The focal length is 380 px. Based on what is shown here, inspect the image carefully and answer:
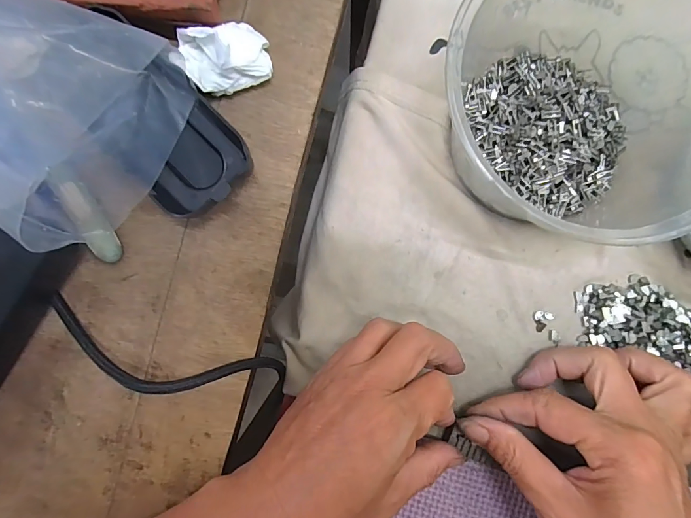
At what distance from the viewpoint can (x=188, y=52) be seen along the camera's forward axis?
192mm

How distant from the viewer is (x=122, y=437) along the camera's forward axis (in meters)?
0.203

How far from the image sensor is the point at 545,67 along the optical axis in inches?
8.96

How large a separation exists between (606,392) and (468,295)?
0.271 ft

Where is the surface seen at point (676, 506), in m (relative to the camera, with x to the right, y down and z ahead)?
(0.138, 0.103, 0.159)

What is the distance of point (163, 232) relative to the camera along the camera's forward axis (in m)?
0.205

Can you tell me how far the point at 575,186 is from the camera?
221mm

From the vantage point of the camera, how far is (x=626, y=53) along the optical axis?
0.240 metres

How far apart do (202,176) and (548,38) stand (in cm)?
23.0

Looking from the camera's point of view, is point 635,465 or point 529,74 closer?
point 635,465

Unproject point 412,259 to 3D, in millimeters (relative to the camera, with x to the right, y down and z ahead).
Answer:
(40, 1, 230)

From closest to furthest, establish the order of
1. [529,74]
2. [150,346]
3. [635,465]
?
[635,465] < [150,346] < [529,74]

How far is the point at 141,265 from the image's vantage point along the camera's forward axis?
0.673 feet

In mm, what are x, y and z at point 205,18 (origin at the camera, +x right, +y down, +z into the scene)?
(-68, -117, 185)

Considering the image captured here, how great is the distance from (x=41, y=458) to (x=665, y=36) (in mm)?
445

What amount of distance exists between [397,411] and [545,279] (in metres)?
0.125

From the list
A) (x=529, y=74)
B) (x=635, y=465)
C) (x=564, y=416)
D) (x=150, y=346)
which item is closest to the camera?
(x=635, y=465)

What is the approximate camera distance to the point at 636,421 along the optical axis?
0.184m

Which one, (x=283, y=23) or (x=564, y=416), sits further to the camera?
(x=283, y=23)

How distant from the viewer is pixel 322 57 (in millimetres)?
207

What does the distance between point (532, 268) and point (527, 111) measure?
9.1cm

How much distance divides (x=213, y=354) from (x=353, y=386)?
0.260 ft
